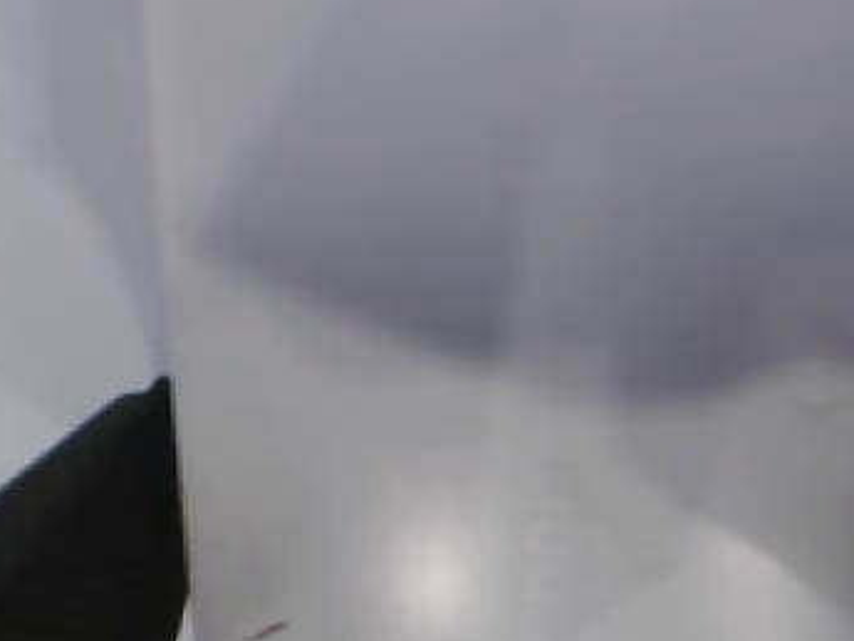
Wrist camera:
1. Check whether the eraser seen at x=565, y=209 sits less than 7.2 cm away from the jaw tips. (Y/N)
Y
